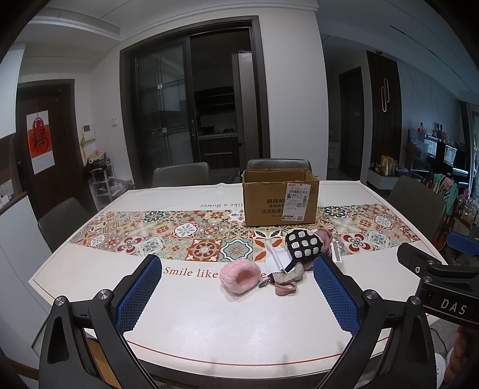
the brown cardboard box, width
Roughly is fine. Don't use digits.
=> Two hundred thirty-two millimetres.
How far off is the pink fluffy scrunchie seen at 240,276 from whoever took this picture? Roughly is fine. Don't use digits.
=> Three hundred sixty millimetres.
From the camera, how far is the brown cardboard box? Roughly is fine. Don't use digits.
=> Five hundred thirty millimetres.
